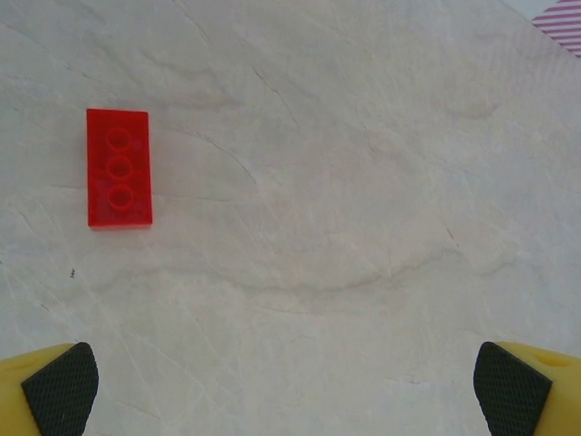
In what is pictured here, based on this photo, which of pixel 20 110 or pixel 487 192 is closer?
pixel 20 110

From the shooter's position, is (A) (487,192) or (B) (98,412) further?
(A) (487,192)

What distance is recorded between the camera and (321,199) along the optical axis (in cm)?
27.1

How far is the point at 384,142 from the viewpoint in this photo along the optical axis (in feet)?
0.98

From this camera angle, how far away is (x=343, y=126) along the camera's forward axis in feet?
0.94

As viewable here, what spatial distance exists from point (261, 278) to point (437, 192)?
0.16 meters

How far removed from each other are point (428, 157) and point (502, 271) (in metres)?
0.11

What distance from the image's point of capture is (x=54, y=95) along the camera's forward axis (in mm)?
218

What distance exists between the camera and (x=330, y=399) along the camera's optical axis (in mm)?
247

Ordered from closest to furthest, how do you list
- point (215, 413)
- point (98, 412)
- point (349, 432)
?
point (98, 412) < point (215, 413) < point (349, 432)

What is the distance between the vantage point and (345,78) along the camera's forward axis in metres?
0.30

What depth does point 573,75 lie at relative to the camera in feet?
1.33

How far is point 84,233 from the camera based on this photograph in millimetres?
211

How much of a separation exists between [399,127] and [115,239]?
0.22m

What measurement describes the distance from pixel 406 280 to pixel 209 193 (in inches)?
6.06

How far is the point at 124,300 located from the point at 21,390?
0.501ft

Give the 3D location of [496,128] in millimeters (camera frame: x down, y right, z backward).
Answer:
(-81, 184, -349)

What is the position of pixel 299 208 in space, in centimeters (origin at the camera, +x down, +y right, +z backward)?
(-0.7, 0.6, -26.3)

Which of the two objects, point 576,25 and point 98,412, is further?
point 576,25

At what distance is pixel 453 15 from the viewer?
355mm

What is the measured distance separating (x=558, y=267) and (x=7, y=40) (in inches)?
17.47

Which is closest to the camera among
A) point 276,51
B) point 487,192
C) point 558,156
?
point 276,51

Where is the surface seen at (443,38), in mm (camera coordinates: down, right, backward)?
(-160, 136, -345)
